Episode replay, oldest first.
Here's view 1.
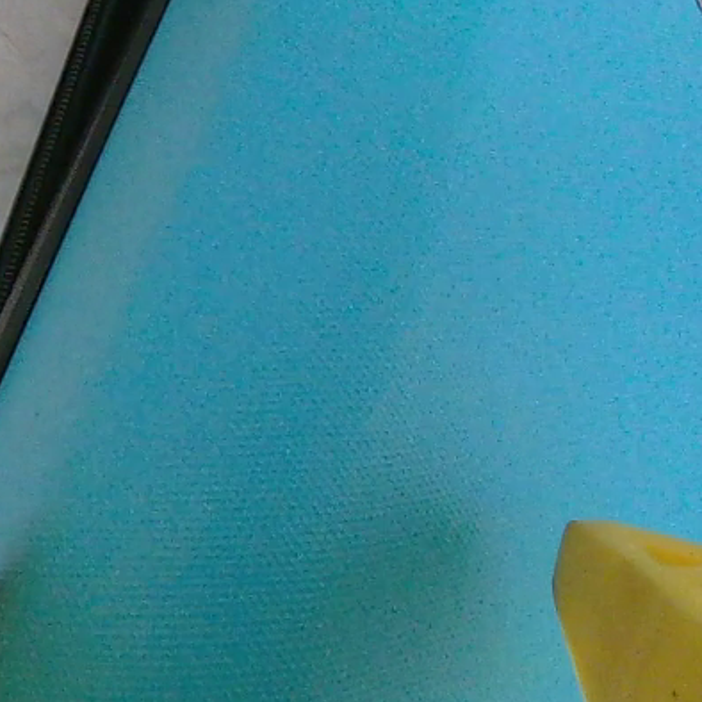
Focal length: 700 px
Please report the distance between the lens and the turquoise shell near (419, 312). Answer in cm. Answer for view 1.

11 cm

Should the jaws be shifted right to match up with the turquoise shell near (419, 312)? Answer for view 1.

yes

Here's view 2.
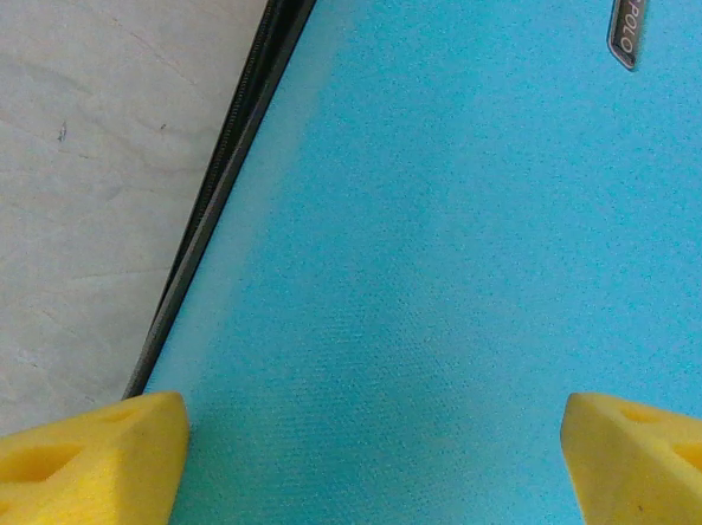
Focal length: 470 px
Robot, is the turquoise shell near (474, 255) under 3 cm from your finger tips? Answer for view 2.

no

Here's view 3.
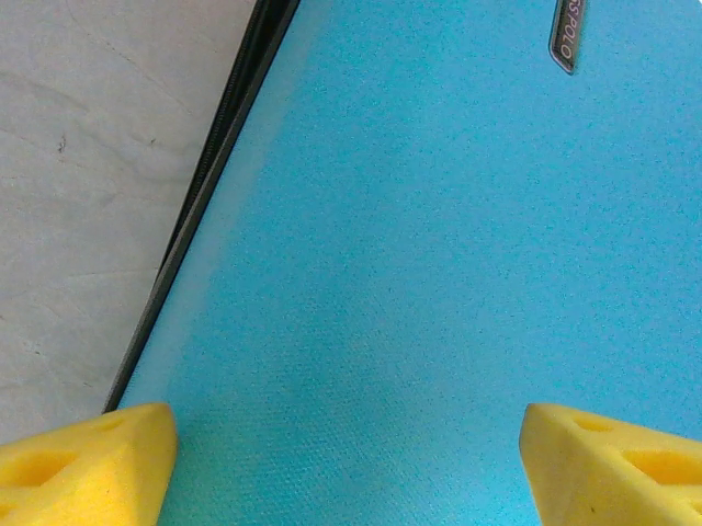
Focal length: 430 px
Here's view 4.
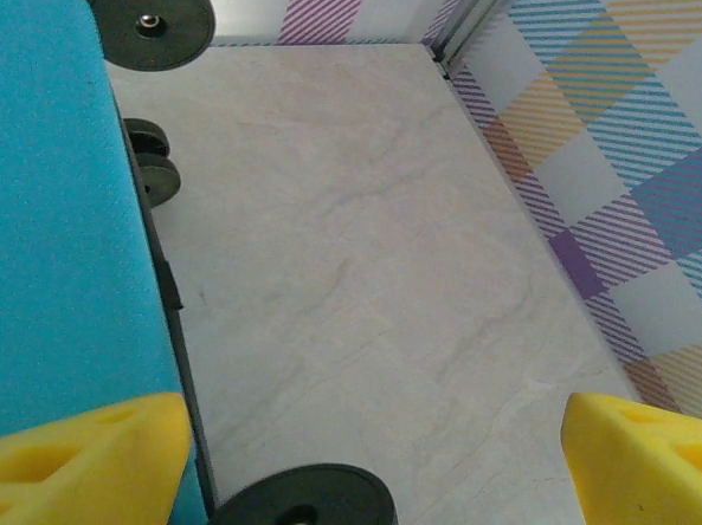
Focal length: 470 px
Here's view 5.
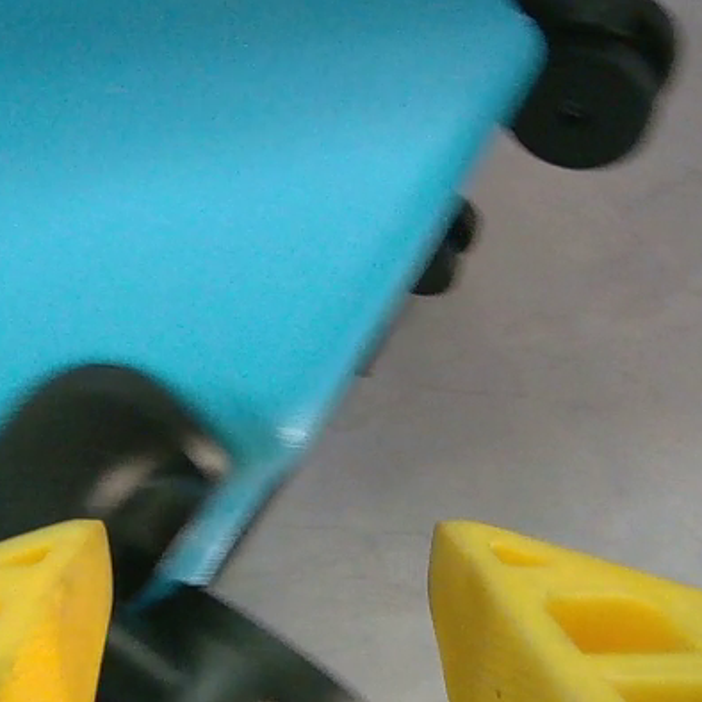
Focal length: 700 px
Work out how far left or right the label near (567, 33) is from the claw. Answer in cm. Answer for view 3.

9 cm to the right

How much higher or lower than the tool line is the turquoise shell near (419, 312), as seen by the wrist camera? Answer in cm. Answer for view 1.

2 cm up

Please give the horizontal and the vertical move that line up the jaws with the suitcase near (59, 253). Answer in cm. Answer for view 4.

7 cm to the left and 2 cm up

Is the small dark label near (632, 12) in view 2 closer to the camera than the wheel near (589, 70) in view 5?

yes

